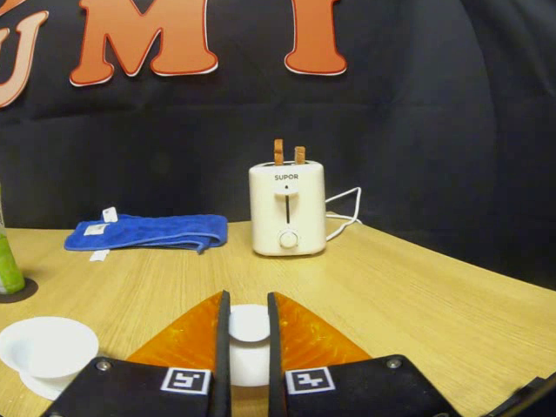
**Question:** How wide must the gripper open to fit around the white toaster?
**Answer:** 0.122 metres.

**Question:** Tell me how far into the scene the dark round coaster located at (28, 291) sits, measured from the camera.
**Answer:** 0.281 metres.

